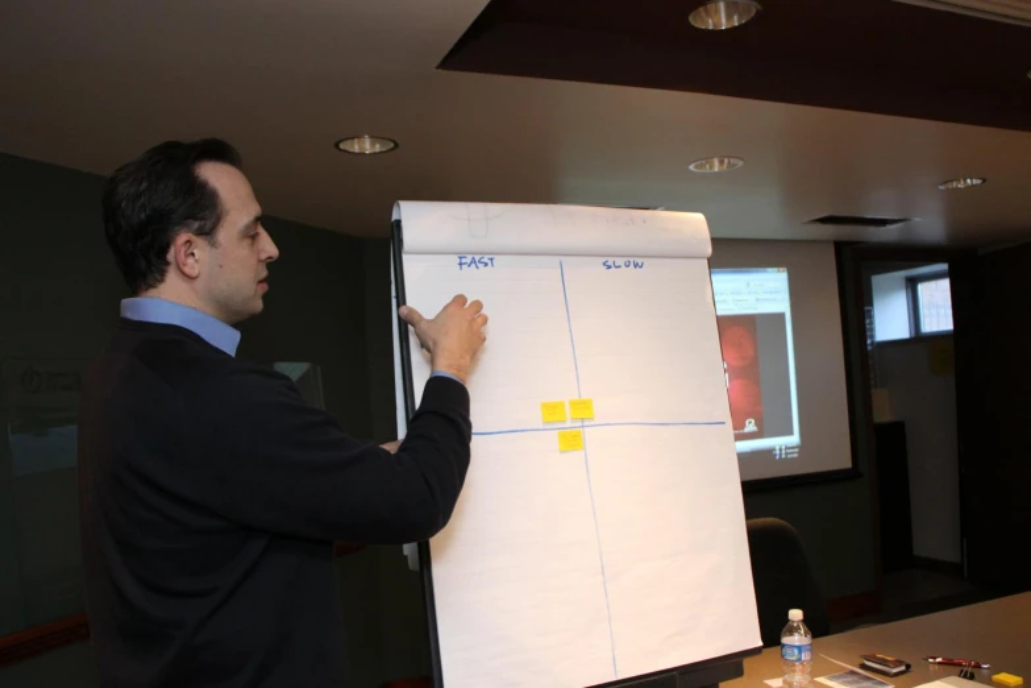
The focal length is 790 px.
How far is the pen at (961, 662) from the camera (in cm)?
176.9
